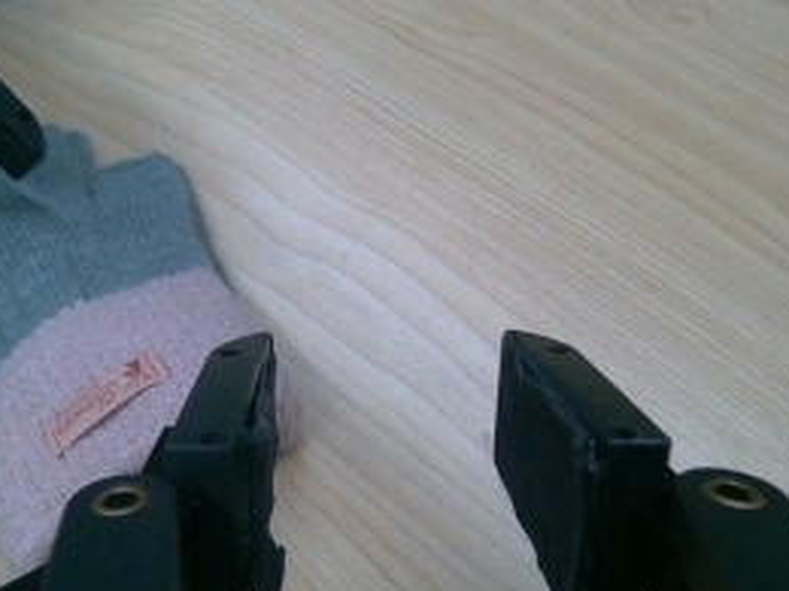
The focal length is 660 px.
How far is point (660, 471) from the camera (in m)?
0.07
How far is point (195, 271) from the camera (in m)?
0.20
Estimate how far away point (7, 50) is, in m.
0.28
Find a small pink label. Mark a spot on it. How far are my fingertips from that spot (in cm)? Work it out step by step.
Where the fingertips would meet: at (384, 377), depth ≈ 11.2 cm
Small pink label: at (138, 374), depth ≈ 15.8 cm
Forward = object depth - fingertip depth = 15.8 - 11.2 = 4.6 cm
Right of the fingertips ≈ -5.5 cm
Down from the fingertips ≈ 0.2 cm
Straight-line distance = sqrt(forward^2 + right^2 + down^2) = sqrt(4.6^2 + (-5.5)^2 + 0.2^2) = 7.2 cm
